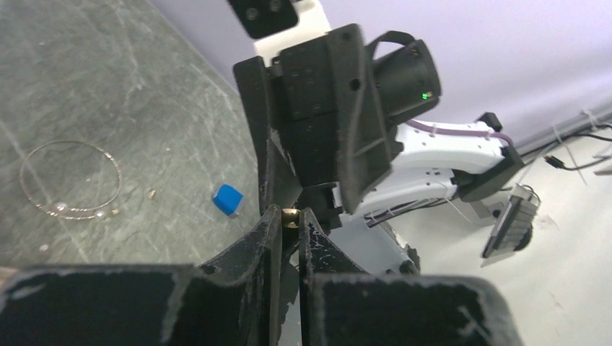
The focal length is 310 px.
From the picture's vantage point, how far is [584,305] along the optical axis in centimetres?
122.2

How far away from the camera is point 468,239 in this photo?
1.14 m

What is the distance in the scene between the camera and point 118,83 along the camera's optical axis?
0.50 m

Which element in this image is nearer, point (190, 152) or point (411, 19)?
point (190, 152)

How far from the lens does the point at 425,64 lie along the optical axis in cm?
26.7

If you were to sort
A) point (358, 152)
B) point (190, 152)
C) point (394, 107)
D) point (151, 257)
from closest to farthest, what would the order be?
point (358, 152)
point (394, 107)
point (151, 257)
point (190, 152)

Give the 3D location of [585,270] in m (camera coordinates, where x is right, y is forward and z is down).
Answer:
(1.017, 1.118, 0.348)

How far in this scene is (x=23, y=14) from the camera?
1.447 ft

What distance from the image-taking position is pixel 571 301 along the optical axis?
1.23 meters

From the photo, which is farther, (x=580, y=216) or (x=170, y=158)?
(x=580, y=216)

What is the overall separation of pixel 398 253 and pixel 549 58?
2.023 ft

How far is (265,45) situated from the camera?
228 mm

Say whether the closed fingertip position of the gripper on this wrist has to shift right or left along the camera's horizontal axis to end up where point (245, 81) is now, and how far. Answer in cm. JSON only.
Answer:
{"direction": "left", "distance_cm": 3.4}

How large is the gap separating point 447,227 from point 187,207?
0.95m

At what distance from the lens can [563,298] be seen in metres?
1.23

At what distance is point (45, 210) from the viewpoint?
1.165ft

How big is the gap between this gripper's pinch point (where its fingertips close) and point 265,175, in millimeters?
34

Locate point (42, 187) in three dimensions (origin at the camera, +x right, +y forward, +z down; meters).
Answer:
(-0.310, 0.364, 0.015)

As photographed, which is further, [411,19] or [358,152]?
[411,19]

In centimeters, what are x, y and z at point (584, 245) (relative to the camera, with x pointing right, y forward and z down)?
(95.7, 105.6, 24.2)

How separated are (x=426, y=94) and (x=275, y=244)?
0.23 m

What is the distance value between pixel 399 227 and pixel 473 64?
66.1 cm

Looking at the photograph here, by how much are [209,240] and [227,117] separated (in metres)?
0.28

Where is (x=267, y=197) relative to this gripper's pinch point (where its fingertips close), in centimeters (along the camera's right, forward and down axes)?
(-1.4, 1.6, -0.5)

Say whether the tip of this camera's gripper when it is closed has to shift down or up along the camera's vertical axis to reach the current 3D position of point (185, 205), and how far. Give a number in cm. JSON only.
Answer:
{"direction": "down", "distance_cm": 3.0}

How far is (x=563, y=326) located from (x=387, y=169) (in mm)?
1668

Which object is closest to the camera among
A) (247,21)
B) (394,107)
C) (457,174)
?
(247,21)
